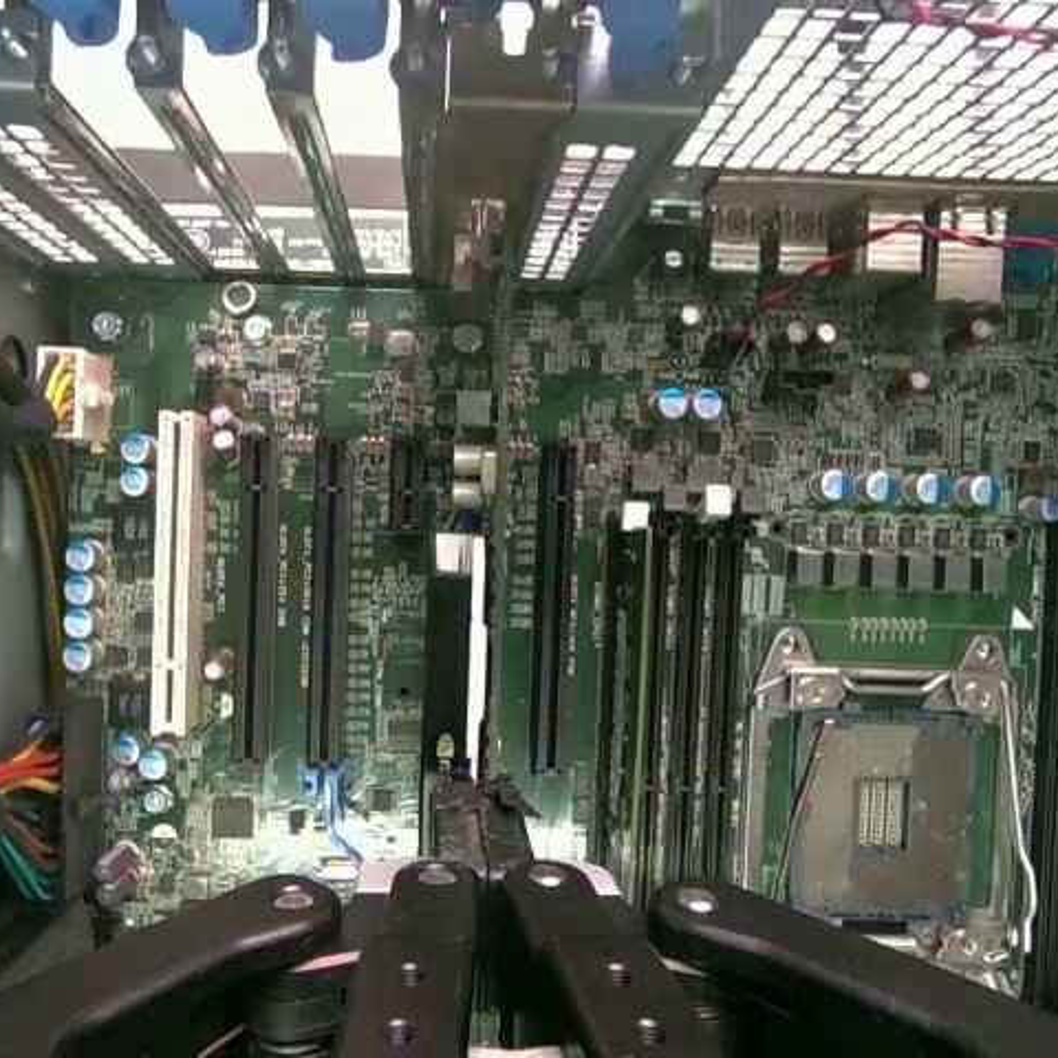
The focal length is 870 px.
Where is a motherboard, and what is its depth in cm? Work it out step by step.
Position in the image: (732, 538)
Edge pixels: (80, 613), (1038, 636)
Apparent size = √((1038 - 80)² + (636 - 613)²) = 958 px
Physical size ≈ 26.8 cm
Depth = focal length · physical size / apparent size = 870 · 26.8 / 958 = 24.3 cm
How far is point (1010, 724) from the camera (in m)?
0.24
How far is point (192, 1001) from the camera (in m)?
0.09
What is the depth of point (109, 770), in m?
0.24
